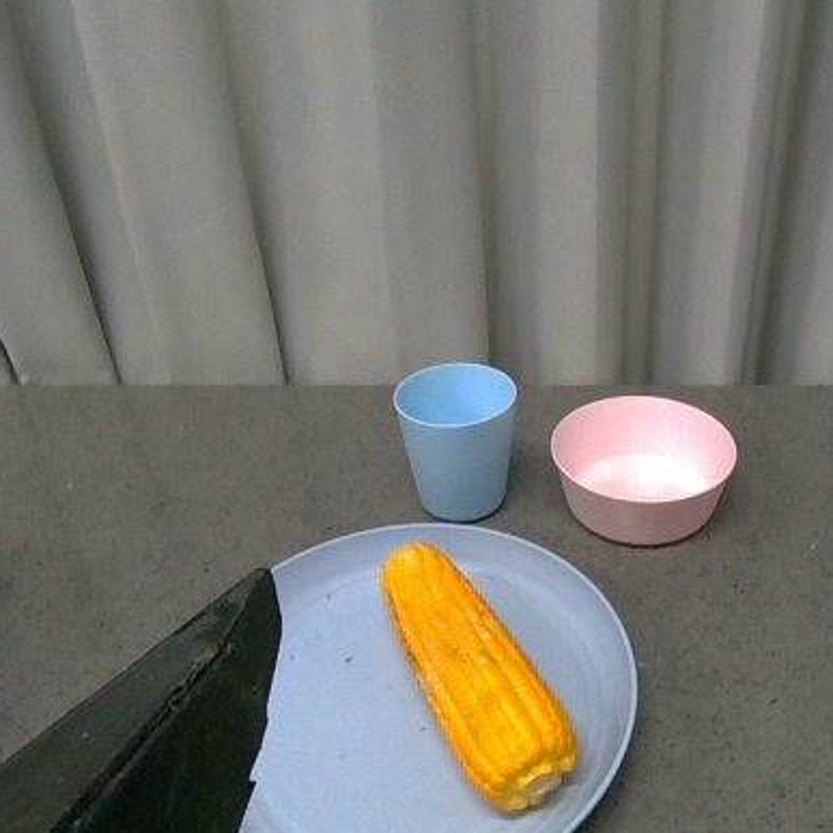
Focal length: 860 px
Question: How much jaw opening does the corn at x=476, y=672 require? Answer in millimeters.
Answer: 48 millimeters.

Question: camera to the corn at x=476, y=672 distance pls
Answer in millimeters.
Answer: 388 millimeters.

